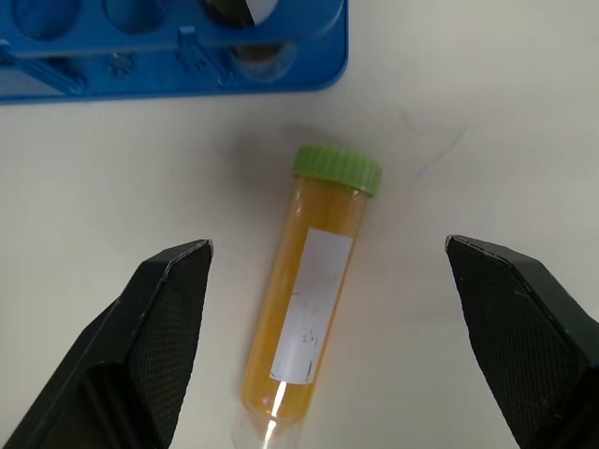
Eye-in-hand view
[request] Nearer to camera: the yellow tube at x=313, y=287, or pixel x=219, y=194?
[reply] yellow tube at x=313, y=287
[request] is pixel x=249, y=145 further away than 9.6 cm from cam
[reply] yes
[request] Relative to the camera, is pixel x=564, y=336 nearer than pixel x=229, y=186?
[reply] yes
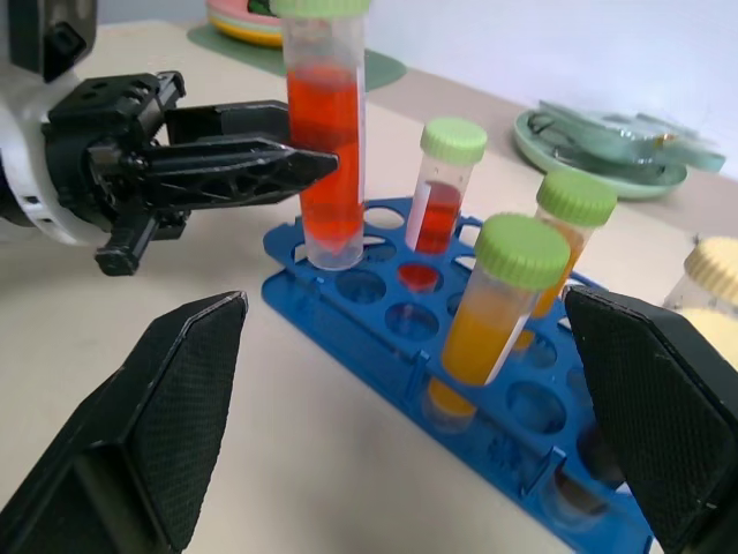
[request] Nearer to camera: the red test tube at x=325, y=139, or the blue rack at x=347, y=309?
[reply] red test tube
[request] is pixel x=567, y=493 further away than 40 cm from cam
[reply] no
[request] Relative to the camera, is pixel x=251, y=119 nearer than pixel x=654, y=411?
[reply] no
